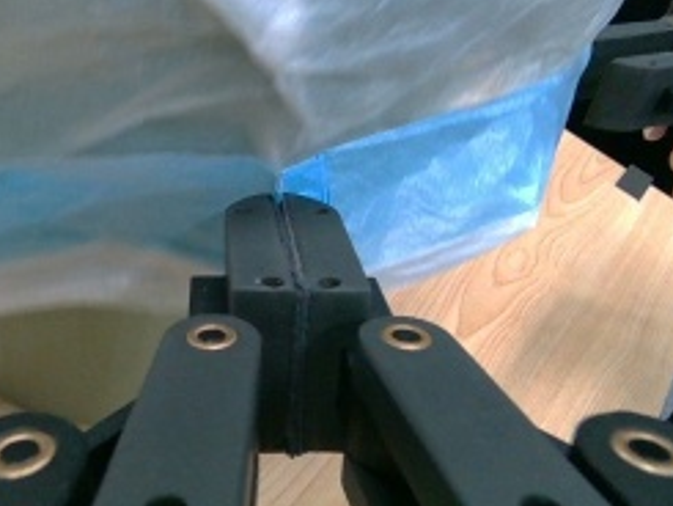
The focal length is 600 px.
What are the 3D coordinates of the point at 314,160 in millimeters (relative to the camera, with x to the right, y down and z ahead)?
(-5, -18, 121)

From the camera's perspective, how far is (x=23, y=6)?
92 millimetres

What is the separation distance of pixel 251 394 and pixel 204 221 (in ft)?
0.213

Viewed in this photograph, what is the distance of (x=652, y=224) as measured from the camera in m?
0.475

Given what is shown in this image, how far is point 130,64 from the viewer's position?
0.345ft

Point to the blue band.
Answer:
(113, 204)

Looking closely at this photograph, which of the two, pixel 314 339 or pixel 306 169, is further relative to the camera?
pixel 306 169

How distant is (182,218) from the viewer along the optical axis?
0.399 feet

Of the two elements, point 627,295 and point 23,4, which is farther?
point 627,295

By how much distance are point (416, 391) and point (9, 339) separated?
0.162 meters

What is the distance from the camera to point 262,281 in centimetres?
9.1

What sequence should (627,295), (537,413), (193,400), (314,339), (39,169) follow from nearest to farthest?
(193,400)
(314,339)
(39,169)
(537,413)
(627,295)

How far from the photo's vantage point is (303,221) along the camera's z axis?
11.2 cm

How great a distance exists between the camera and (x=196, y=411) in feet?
0.205

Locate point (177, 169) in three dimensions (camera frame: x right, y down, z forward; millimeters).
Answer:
(-31, -16, 112)

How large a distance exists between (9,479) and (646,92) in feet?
0.740

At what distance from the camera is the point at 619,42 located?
239mm

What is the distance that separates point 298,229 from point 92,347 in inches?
4.12
